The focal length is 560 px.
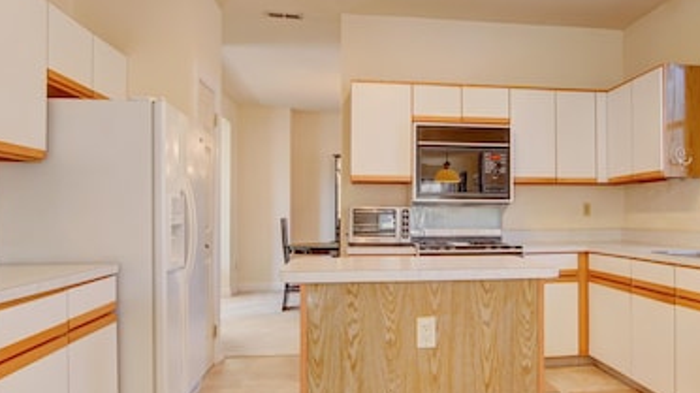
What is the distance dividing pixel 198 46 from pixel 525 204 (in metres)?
2.77

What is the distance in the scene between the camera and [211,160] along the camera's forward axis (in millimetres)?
4397

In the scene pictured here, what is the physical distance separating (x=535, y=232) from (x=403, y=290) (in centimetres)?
279

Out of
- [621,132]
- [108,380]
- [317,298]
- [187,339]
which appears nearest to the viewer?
[317,298]

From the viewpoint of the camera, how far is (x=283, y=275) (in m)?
2.09

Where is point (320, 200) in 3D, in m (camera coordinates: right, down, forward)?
(-0.40, 0.06, 8.86)

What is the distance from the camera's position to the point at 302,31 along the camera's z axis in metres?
5.19

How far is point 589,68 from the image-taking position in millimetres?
4652

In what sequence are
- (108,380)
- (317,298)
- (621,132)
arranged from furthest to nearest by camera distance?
(621,132) → (108,380) → (317,298)

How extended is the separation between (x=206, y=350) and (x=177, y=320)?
817 millimetres

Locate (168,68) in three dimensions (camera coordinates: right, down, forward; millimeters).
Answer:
(-1149, -833, 3903)

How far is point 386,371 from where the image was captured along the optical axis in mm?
2103

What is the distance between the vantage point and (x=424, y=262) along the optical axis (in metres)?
2.28

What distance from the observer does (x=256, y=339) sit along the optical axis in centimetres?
525

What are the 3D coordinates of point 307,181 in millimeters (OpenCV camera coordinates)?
(-600, -231, 8878)

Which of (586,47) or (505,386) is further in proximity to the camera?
(586,47)

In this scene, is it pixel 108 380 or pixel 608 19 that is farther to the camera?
pixel 608 19

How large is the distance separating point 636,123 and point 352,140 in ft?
6.90

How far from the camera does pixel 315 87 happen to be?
7294 mm

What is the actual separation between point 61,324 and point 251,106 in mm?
6537

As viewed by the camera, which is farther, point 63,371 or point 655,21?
point 655,21

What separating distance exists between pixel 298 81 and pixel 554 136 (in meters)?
3.70

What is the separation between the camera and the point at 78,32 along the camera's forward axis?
3.18m
